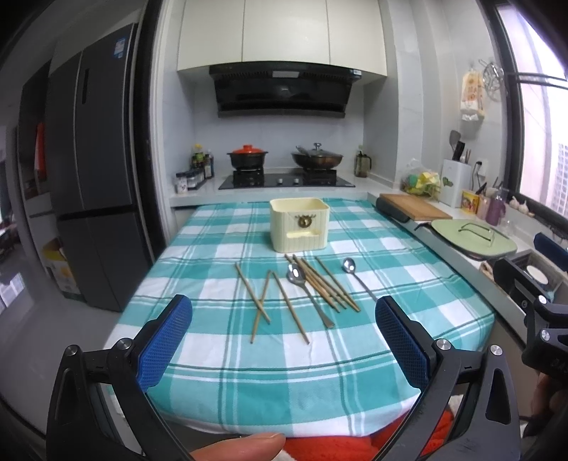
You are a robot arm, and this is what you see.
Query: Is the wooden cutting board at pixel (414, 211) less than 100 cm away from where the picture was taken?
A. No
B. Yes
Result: B
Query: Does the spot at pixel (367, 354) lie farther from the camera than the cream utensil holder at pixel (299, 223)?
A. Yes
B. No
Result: B
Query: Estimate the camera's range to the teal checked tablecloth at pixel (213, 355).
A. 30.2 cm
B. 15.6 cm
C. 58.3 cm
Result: A
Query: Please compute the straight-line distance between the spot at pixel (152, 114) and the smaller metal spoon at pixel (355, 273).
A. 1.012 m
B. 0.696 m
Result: A
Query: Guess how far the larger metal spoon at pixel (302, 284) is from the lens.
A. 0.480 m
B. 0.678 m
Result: A
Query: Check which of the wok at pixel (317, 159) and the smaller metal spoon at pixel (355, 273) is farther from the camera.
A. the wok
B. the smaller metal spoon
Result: A
